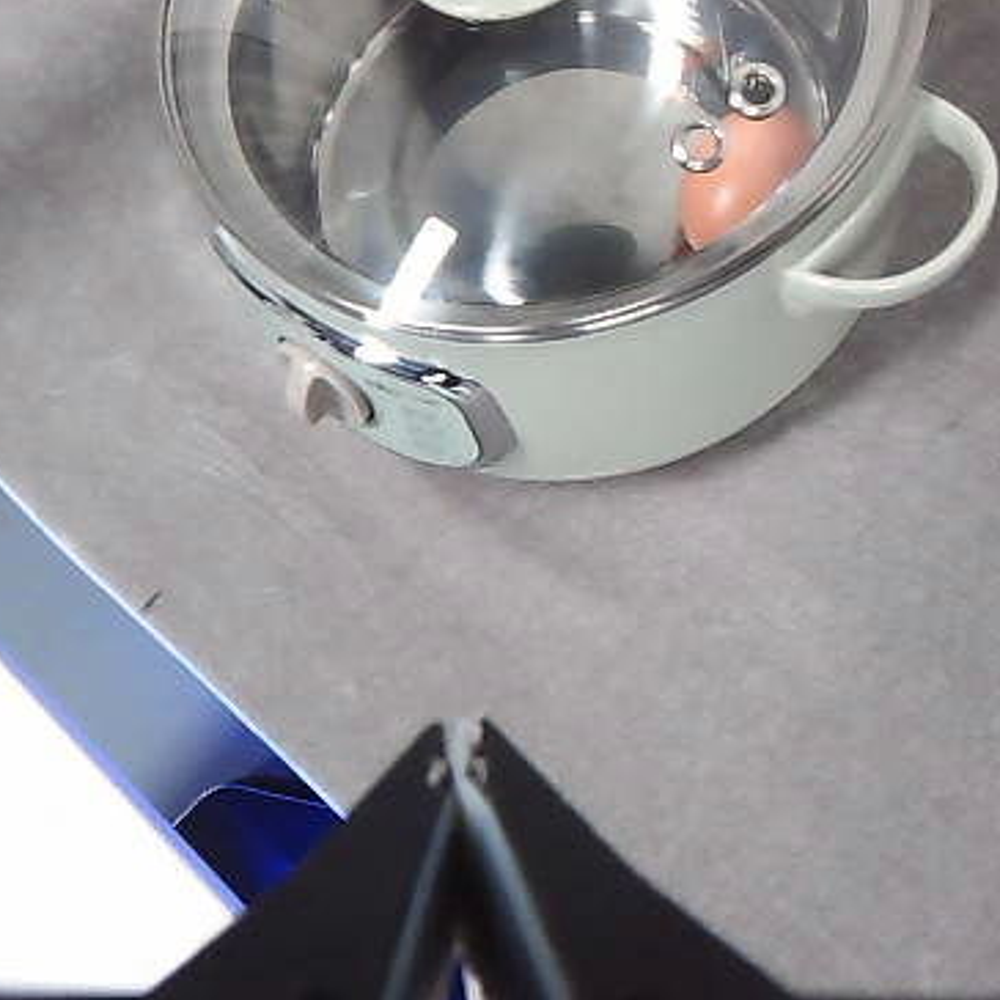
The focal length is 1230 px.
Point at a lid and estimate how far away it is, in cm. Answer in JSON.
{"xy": [504, 100], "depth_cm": 52.1}
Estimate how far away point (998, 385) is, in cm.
46.0
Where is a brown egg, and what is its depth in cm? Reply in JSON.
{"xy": [759, 149], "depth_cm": 44.5}
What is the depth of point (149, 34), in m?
0.593
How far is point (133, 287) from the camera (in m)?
0.549
